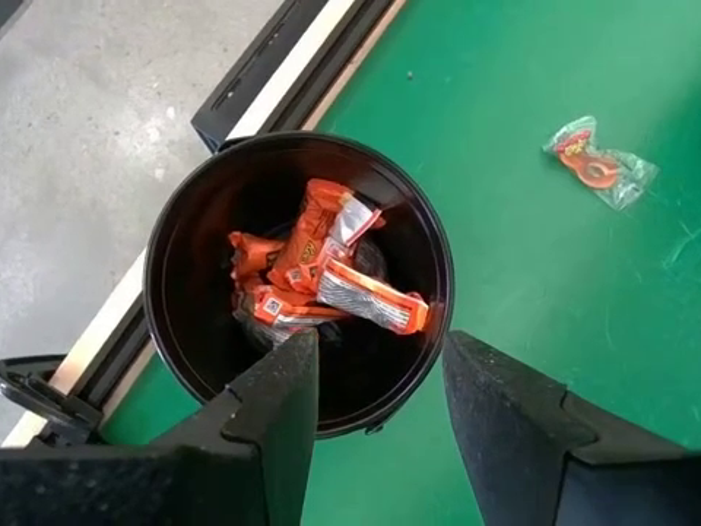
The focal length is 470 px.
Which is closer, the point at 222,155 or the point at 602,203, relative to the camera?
the point at 222,155

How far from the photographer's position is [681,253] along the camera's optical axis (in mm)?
348

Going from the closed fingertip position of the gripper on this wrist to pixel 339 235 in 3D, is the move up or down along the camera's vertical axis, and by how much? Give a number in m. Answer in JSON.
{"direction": "up", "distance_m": 0.036}

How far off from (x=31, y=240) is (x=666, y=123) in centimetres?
130.4

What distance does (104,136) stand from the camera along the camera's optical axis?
118.7 centimetres

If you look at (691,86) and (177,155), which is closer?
(691,86)

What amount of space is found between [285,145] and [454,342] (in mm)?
167

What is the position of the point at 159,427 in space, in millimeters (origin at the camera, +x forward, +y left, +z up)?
(325, 134, -115)

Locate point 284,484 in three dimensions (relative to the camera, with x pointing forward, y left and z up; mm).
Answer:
(69, 10, -33)

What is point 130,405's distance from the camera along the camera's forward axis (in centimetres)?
32.7

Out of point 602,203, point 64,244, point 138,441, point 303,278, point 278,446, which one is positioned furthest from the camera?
point 64,244

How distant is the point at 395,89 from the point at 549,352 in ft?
0.73

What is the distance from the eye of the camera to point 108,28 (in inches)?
48.10

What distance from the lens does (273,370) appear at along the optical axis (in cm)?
8.2

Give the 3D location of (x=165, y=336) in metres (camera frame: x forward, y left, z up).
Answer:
(0.221, 0.088, -0.035)

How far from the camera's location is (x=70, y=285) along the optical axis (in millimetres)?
1140

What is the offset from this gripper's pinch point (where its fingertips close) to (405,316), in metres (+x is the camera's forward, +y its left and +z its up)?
(0.135, -0.020, -0.007)

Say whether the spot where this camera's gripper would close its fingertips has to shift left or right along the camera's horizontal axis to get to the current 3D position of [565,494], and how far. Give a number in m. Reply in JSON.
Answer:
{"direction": "right", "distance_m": 0.020}

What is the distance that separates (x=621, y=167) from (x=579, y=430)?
34.1 centimetres

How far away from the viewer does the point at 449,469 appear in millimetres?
327

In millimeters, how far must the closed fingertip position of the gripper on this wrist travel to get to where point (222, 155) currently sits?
155

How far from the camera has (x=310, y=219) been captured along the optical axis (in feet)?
0.95

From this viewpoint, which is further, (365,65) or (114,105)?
(114,105)

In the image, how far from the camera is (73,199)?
1166 mm

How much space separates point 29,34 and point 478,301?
56.18 inches

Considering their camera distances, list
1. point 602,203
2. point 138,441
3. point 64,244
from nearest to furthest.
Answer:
point 138,441 < point 602,203 < point 64,244

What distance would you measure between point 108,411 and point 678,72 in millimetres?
489
